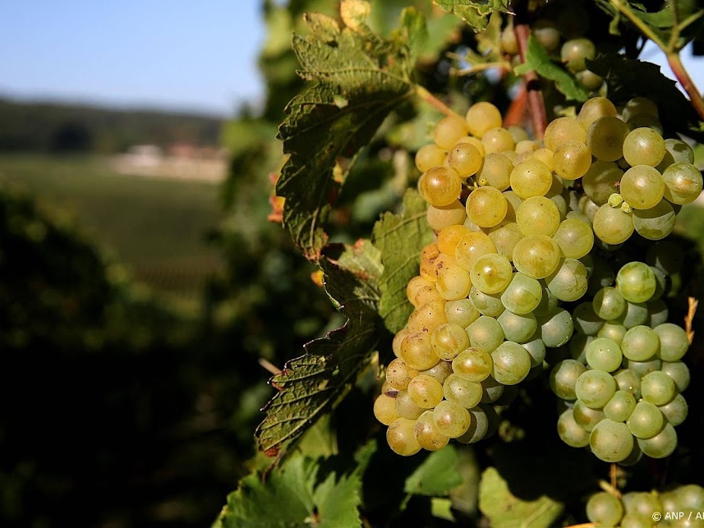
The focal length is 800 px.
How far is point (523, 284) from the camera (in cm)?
23.5
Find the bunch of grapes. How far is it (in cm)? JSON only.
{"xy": [539, 272], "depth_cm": 23.5}
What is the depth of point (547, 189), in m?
0.243
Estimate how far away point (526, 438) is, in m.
0.309
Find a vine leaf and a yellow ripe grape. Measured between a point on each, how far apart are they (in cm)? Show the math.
Vine leaf: at (338, 110), depth ~ 29.3 cm
Yellow ripe grape: at (537, 256), depth ~ 23.4 cm
Offset in the image plane ~ 8.2 cm
Depth offset = 29.3 - 23.4 = 5.9 cm
Total distance = sqrt(offset in the image plane**2 + depth offset**2) = sqrt(8.2**2 + 5.9**2) = 10.1 cm
